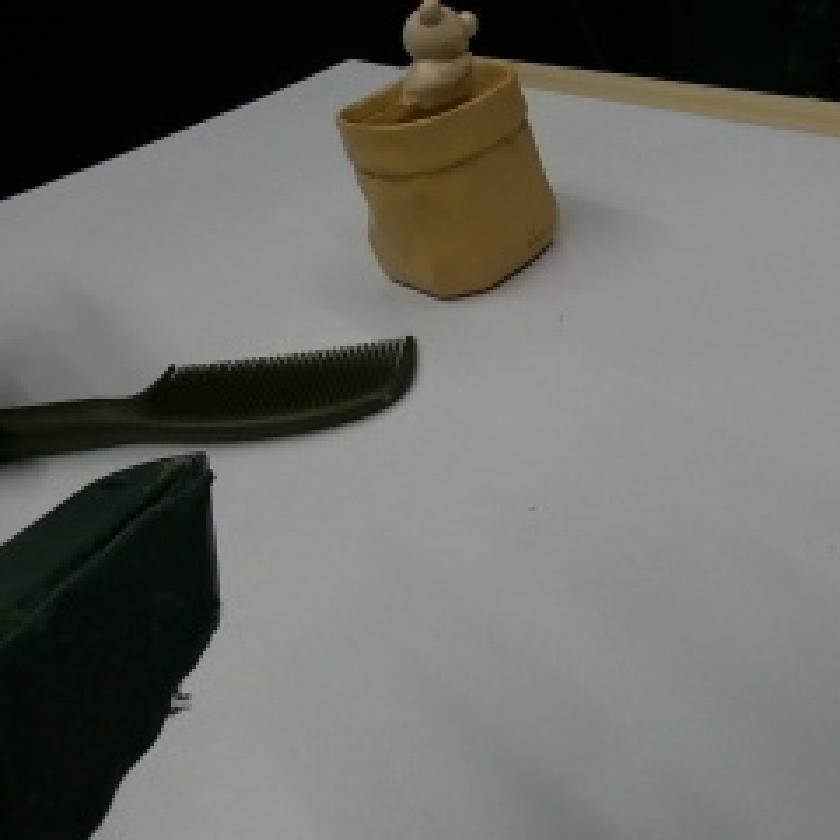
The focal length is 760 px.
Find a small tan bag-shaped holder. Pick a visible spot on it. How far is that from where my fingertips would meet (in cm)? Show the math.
Where the fingertips would meet: pixel (569, 478), depth ≈ 11.2 cm
Small tan bag-shaped holder: pixel (453, 180), depth ≈ 29.5 cm
Ahead = object depth - fingertip depth = 29.5 - 11.2 = 18.3 cm
Right of the fingertips ≈ -3.0 cm
Down from the fingertips ≈ -10.3 cm
Total distance = √(ahead² + right² + down²) = √(18.3² + (-3.0)² + (-10.3)²) = 21.2 cm
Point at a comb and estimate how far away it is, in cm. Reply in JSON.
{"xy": [281, 393], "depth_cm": 28.9}
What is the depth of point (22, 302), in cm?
40.8
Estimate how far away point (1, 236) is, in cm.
49.1
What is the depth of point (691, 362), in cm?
26.9
